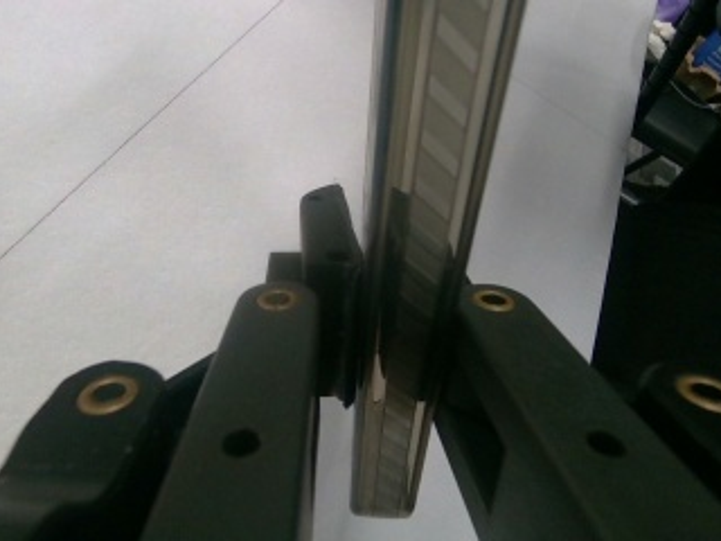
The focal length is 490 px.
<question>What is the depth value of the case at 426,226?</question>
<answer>Around 2.8 inches.</answer>
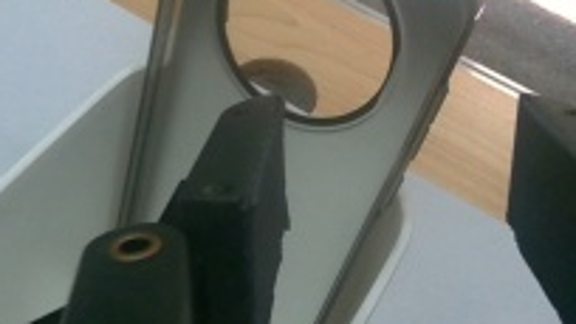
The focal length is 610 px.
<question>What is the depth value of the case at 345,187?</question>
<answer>Around 6.9 inches.</answer>
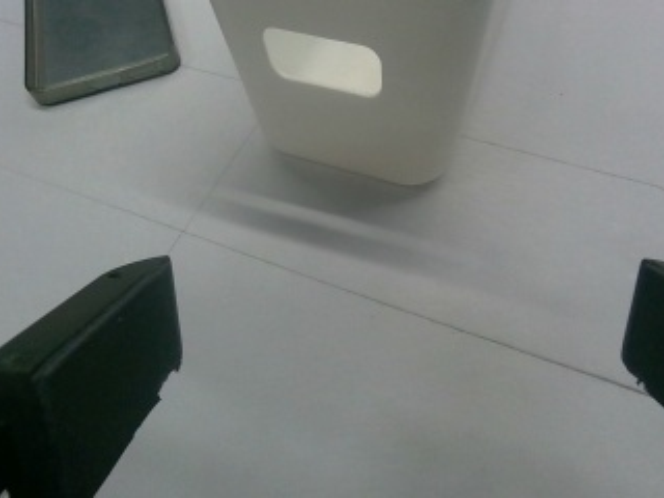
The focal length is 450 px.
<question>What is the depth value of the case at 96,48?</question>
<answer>Around 10.4 inches.</answer>
